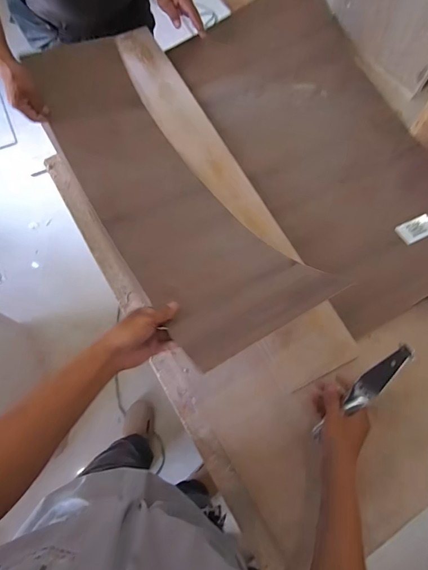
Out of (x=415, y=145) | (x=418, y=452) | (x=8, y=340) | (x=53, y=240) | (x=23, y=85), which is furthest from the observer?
(x=53, y=240)

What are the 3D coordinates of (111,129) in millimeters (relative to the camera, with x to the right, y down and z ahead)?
(-242, -366, 812)

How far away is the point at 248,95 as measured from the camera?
0.901 metres

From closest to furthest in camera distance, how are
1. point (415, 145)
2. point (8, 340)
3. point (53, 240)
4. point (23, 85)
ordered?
point (23, 85), point (415, 145), point (8, 340), point (53, 240)

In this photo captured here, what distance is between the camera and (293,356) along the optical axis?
0.639 m

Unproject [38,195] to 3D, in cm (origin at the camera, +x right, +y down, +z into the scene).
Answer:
(-84.5, -42.9, 166.0)

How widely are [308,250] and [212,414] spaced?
0.419 m

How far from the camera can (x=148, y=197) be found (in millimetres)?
744

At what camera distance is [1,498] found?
0.343 metres

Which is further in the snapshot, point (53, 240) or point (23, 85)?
point (53, 240)

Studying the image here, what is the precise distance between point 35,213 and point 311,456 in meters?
1.584

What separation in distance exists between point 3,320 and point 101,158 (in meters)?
0.749

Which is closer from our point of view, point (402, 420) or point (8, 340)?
point (402, 420)

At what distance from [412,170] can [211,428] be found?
718mm

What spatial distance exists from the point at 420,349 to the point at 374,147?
0.482m

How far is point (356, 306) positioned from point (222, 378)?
12.73 inches

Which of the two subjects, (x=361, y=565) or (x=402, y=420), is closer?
(x=361, y=565)

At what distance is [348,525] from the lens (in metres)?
0.431

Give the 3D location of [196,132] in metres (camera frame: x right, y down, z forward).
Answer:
(-0.042, -0.376, 0.849)

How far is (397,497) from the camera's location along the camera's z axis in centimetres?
57.5

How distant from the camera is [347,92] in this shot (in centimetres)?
87.6

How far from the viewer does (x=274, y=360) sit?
2.122ft

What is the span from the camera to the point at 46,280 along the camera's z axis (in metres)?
1.590
